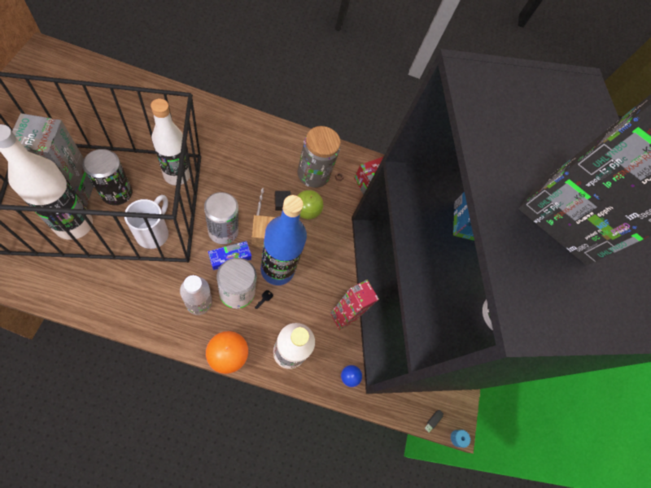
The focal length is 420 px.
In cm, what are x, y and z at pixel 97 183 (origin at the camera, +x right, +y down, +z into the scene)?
(-45.2, -12.0, 82.9)

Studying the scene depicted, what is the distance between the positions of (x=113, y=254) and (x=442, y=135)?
67.4 cm

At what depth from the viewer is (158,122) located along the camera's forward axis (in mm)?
787

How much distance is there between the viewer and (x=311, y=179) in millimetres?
989

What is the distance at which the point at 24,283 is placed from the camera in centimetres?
81.8

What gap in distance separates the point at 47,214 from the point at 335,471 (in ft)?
4.191

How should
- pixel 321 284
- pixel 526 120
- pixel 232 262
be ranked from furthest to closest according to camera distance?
pixel 321 284, pixel 232 262, pixel 526 120

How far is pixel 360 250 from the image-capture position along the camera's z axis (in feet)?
3.173

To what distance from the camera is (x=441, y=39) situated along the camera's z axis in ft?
8.409

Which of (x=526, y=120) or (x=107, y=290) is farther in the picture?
(x=107, y=290)

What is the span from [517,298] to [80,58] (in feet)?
3.762

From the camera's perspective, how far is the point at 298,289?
0.916m

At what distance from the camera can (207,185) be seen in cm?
97.6

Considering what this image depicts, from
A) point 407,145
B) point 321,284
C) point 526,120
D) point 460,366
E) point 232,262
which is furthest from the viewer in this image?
point 321,284

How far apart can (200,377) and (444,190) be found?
1198mm

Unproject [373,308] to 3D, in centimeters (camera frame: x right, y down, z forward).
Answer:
(10.6, 14.2, 91.7)

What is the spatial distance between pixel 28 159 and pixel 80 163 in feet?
0.592

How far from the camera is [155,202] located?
84.8 centimetres

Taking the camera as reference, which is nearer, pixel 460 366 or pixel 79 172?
pixel 460 366

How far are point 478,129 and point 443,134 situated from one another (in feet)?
0.658

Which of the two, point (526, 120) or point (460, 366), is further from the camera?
point (526, 120)

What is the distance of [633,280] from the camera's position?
18.46 inches

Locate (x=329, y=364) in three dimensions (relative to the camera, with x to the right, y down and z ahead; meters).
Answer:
(0.009, 0.250, 0.865)
